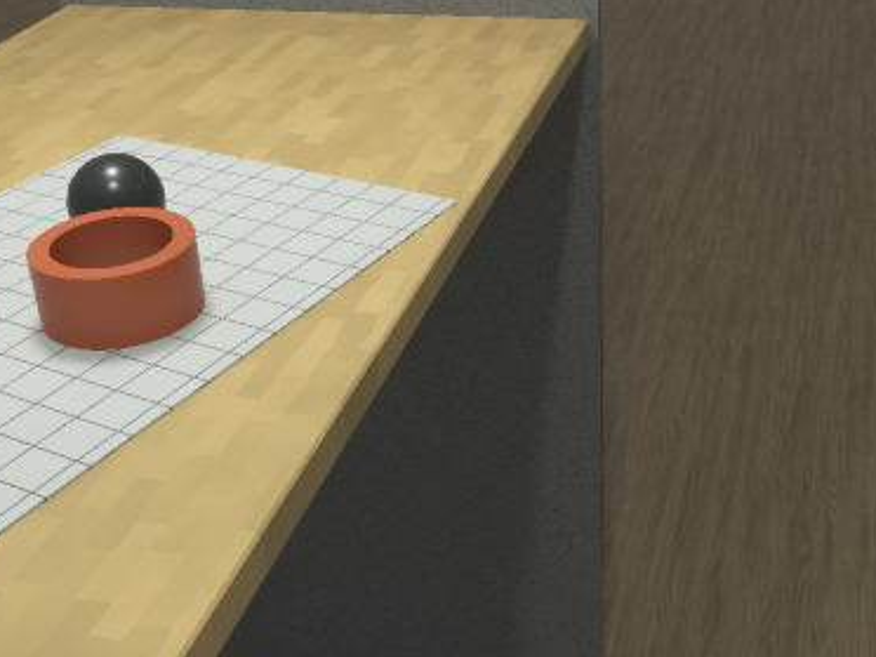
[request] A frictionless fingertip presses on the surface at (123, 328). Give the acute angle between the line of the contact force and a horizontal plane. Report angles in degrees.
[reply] 0
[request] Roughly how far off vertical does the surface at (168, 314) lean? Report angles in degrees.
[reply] 0
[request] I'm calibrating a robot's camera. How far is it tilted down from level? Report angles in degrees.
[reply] 29
